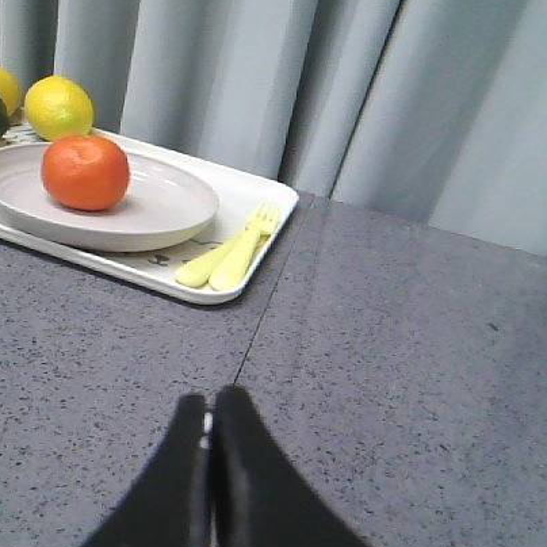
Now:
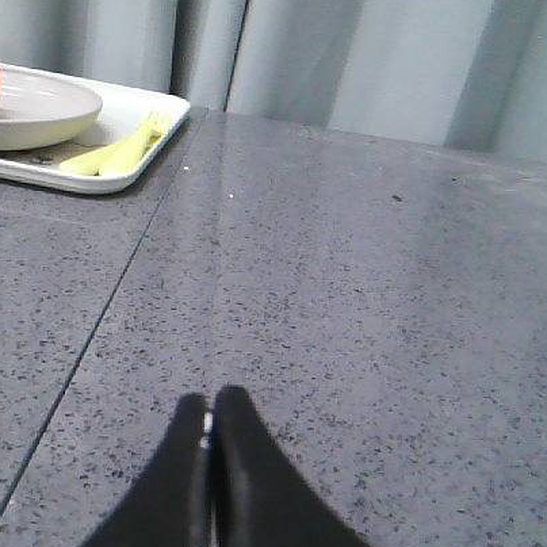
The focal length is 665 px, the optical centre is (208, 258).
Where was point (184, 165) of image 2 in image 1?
[287, 270]
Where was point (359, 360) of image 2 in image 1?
[436, 536]
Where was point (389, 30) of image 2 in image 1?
[505, 139]
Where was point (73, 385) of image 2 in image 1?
hidden
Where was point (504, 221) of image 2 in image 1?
out of view
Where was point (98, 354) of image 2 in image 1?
hidden
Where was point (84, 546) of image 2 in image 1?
on the gripper
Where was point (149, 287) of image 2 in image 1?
hidden
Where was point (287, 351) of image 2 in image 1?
[369, 516]
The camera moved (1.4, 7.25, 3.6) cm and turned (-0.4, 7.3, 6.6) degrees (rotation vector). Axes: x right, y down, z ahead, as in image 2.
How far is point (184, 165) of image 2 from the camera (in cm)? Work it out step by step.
In image 1: (287, 270)
Lens distortion: small
Corrected for the turn = (287, 270) rotated by (0.4, -7.3, -6.6) degrees = (203, 261)
Parallax in y = 261 - 165 = 96 px
Pixels from centre = 261 - 258 = 3 px
Depth = (focal length * move down - pixels from centre * move ahead) / parallax = (665 * 7.25 - 3 * 3.6) / 96 = (4821.25 - 10.8) / 96 = 4810.45 / 96 = 50.1 cm
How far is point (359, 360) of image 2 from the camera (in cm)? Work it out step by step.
In image 1: (436, 536)
Lens distortion: small
Corrected for the turn = (436, 536) rotated by (0.4, -7.3, -6.6) degrees = (373, 498)
Parallax in y = 498 - 360 = 138 px
Pixels from centre = 498 - 258 = 240 px
Depth = (focal length * move down - pixels from centre * move ahead) / parallax = (665 * 7.25 - 240 * 3.6) / 138 = (4821.25 - 864) / 138 = 3957.25 / 138 = 28.7 cm
